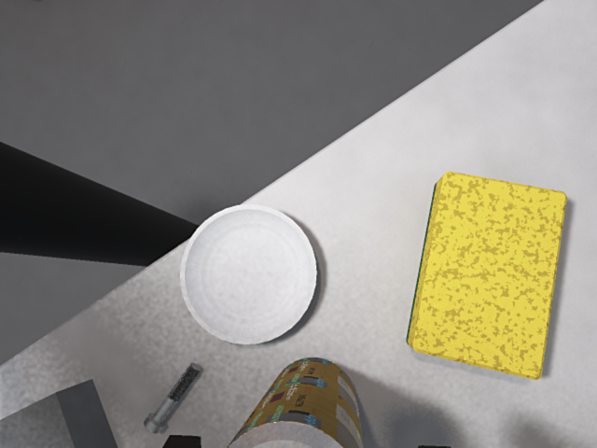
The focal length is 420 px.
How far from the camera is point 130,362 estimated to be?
275mm

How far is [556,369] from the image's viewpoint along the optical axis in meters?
0.25

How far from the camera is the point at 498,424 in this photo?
9.71 inches

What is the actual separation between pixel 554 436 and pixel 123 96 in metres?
1.19

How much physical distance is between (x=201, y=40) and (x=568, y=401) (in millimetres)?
1157

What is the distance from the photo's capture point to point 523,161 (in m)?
0.27

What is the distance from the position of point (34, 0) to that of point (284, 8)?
73.7 centimetres

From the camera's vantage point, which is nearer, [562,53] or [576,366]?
[576,366]

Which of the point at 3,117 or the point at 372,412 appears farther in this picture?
the point at 3,117

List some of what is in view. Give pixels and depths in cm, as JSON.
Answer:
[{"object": "bolt", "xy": [171, 400], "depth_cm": 25.8}, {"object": "can", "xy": [305, 410], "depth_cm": 15.0}, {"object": "sponge", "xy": [488, 273], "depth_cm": 23.2}, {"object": "bowl", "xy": [248, 274], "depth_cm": 27.1}]

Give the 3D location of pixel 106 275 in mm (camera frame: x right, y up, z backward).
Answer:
(-490, -132, -1066)

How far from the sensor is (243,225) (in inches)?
10.76

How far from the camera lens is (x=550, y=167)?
10.44 inches

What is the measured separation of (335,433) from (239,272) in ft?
0.48

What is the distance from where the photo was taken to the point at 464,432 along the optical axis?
24.8 cm

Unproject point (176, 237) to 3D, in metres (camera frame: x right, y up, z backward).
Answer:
(-0.182, -0.020, -0.622)

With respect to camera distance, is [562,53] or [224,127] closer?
[562,53]

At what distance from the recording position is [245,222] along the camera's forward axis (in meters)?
0.27
